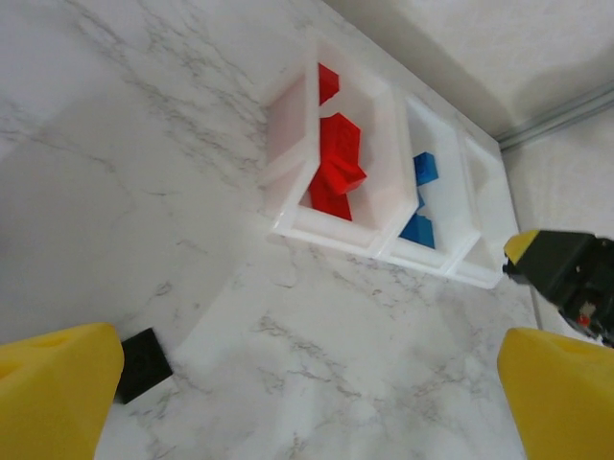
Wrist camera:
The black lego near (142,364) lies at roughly 0.218 m from the camera.
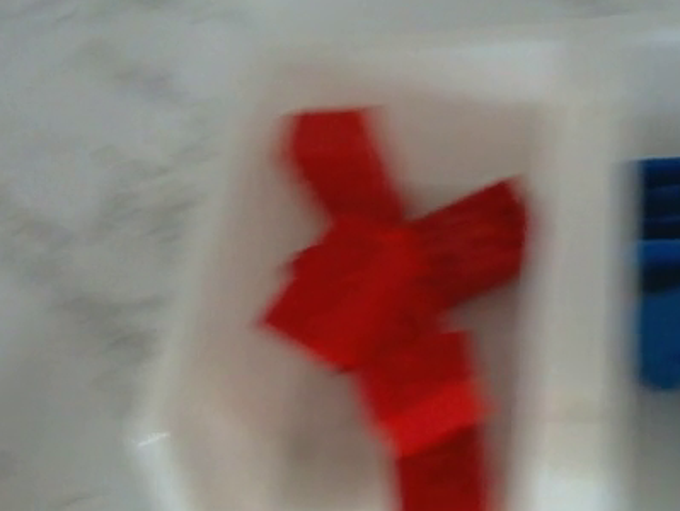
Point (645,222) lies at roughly 0.208 m from the camera.
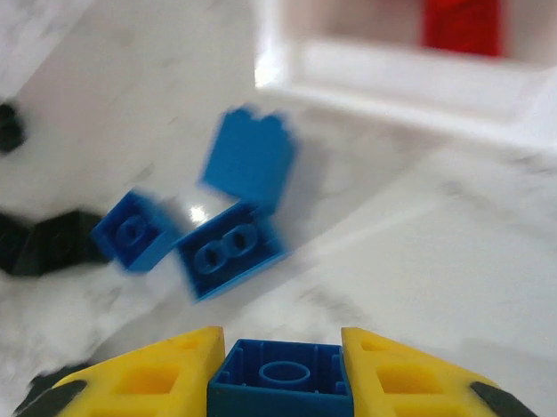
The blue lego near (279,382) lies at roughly 0.086 m from the camera.
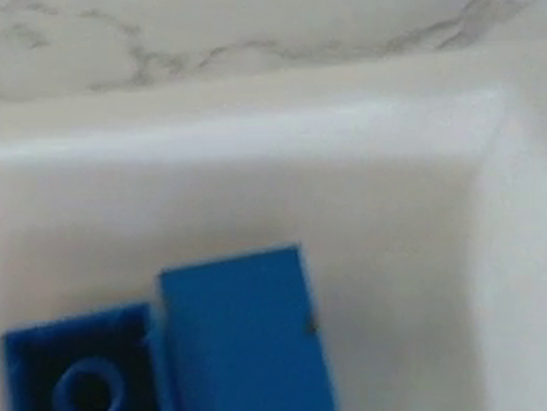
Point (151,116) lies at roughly 0.141 m from the camera.
